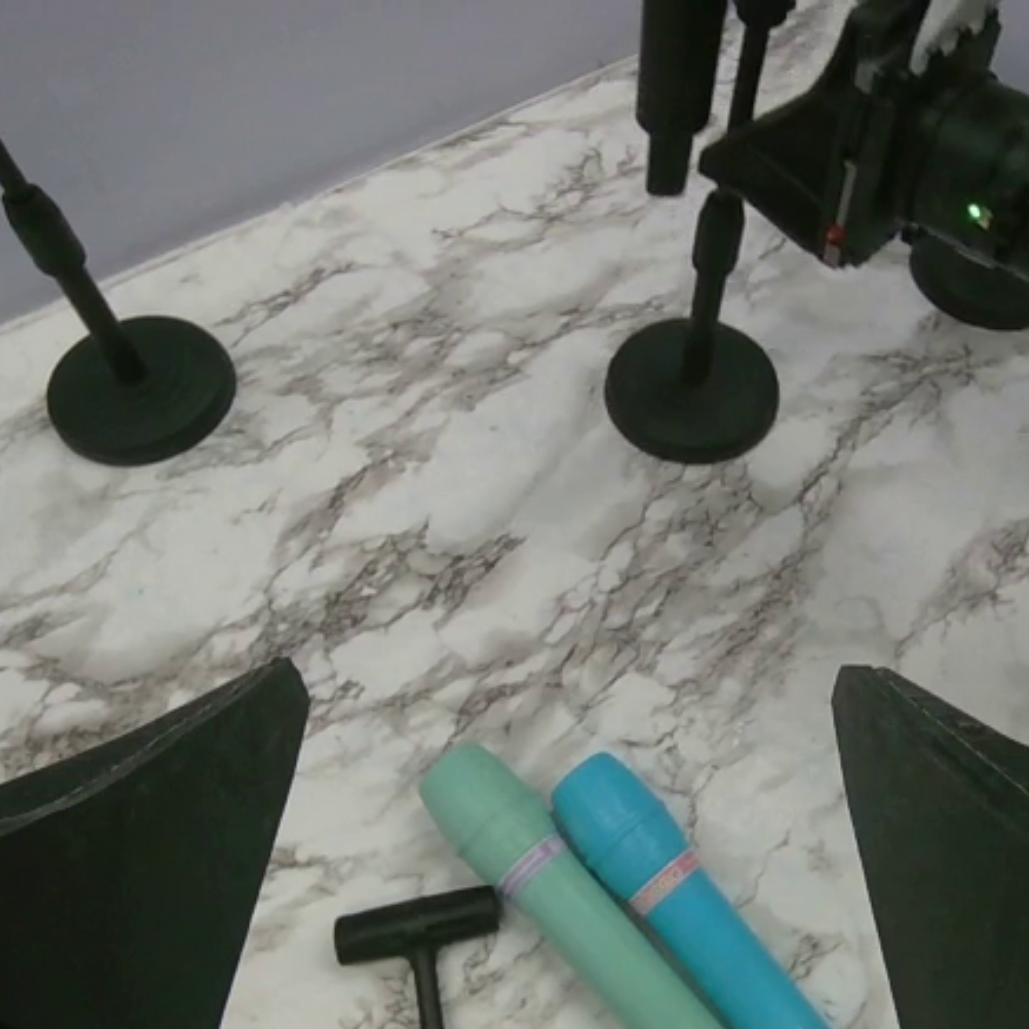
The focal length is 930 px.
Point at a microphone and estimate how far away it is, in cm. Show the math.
Position in the image: (679, 116)
Endpoints: (639, 94), (712, 99)
Span in the image = sqrt((712 - 639)^2 + (99 - 94)^2) = 73 px
Actual span ≈ 3.0 cm
Depth = focal length * actual span / span in the image = 930 * 3.0 / 73 = 38.2 cm
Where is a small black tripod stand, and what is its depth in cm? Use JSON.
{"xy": [144, 387], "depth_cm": 55.4}
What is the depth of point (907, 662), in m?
0.503
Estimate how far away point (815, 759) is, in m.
0.475
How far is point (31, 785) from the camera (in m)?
0.096
